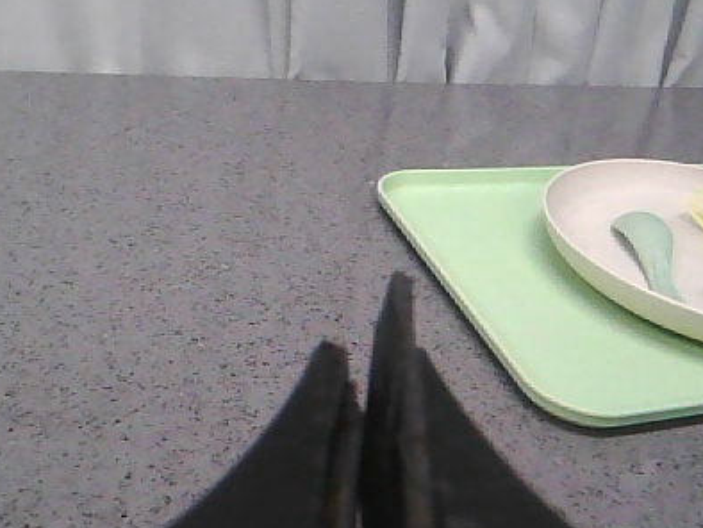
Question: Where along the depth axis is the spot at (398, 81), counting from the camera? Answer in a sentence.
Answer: In this image, the depth of the spot at (398, 81) is roughly 33.0 inches.

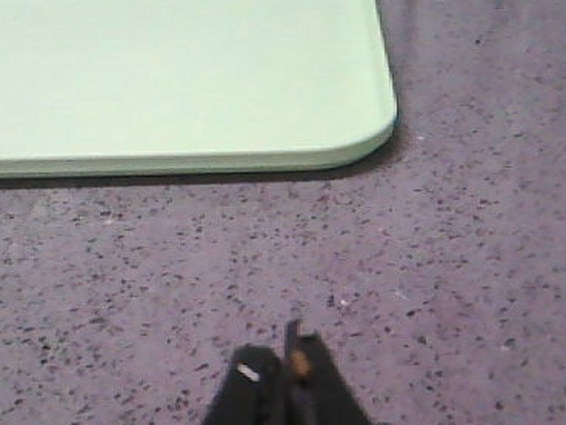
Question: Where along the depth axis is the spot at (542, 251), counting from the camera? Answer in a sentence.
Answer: In this image, the depth of the spot at (542, 251) is roughly 9.5 inches.

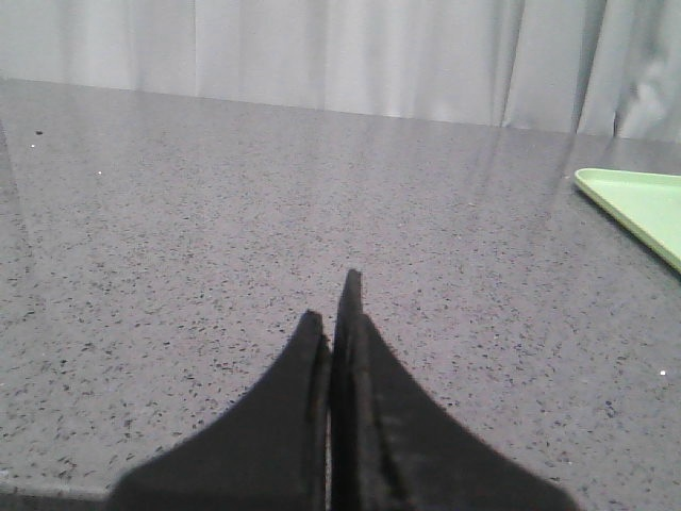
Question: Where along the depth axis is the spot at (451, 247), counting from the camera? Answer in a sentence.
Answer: In this image, the depth of the spot at (451, 247) is roughly 14.5 inches.

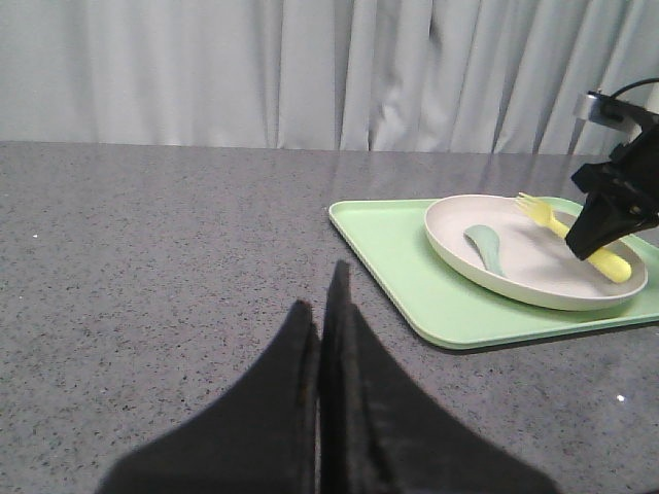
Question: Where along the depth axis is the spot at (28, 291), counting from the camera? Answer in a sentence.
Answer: In this image, the depth of the spot at (28, 291) is roughly 15.7 inches.

